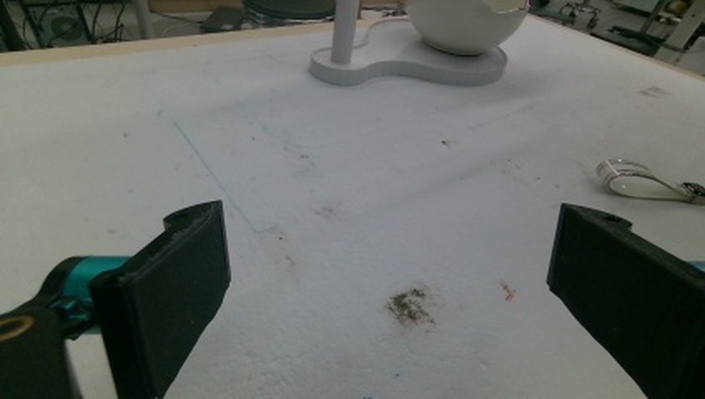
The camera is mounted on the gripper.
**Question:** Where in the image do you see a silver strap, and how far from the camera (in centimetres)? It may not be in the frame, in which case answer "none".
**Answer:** (639, 178), 28 centimeters

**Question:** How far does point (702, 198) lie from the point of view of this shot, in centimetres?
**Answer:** Point (702, 198) sits about 27 centimeters away.

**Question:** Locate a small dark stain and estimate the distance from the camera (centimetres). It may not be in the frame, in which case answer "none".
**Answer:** (408, 305), 18 centimeters

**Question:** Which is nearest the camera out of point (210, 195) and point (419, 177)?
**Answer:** Point (210, 195).

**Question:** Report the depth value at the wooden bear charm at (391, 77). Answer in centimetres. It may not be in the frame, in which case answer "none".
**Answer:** none

